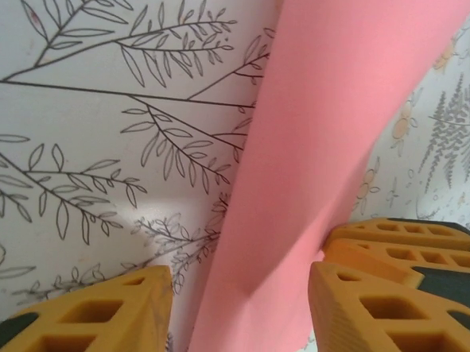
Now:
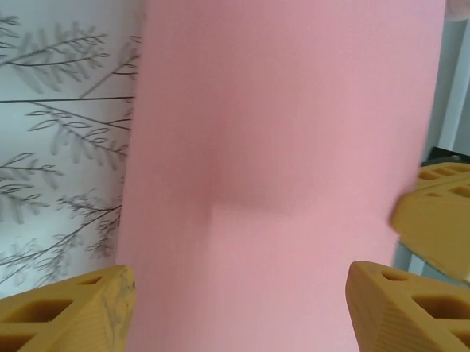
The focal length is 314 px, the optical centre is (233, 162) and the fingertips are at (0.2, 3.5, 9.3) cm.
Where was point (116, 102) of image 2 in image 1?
[228, 110]
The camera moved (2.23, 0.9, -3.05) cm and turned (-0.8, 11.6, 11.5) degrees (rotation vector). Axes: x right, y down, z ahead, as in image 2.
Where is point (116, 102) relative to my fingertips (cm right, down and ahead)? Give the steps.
Match in image 1: (228, 110)
Lens distortion: small
With the camera's turn undone = (228, 110) rotated by (0.8, -11.6, -11.5) degrees = (152, 113)
Shift in x = 152 - 116 = 36 px
Pixels from centre = 152 - 233 = -81 px
Depth = (focal length × move right - pixels from centre × move ahead) / shift = (314 × 2.23 - (-81) × (-3.05)) / 36 = (700.22 - 247.05) / 36 = 453.17 / 36 = 12.6 cm
Right of the camera = (x - centre x) × depth / focal length = (116 - 233) × 12.6 / 314 = -4.7 cm
Down from the camera = (y - centre y) × depth / focal length = (102 - 162) × 12.6 / 314 = -2.4 cm
Offset = (right, down, depth) - fingertips = (-4.7, -2.4, 12.6) - (0.2, 3.5, 9.3) = (-4.9, -5.9, 3.3) cm
Would closing now pinch that exact spot? no
